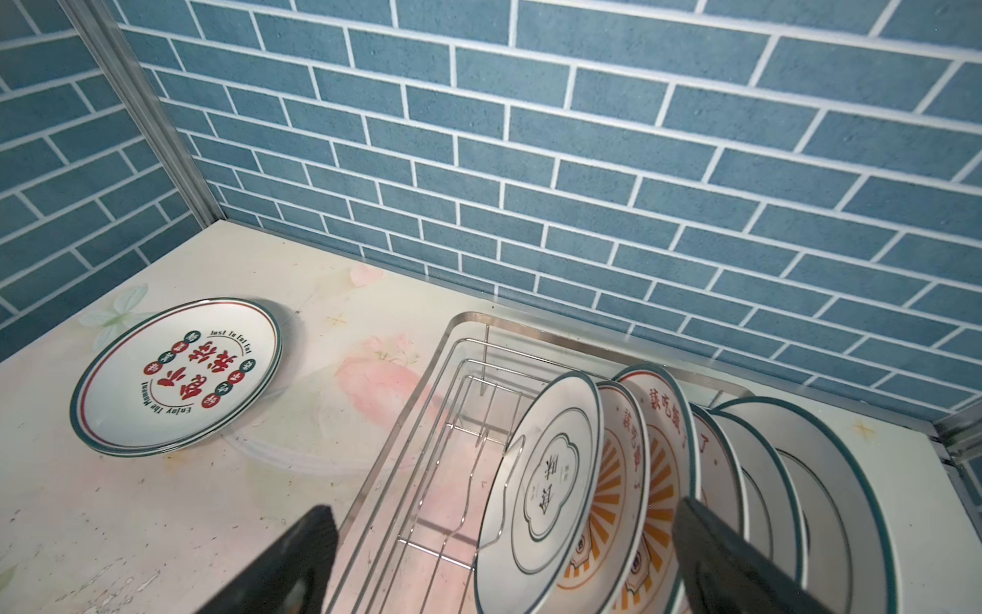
Where would you grab the top plate at pixel column 656, row 591, its left or right side, to pull it in toward the middle of the image?
Left
If this photo were printed as a transparency, would the top plate at pixel column 656, row 591 appear on the right or left when viewed face-up?
Right
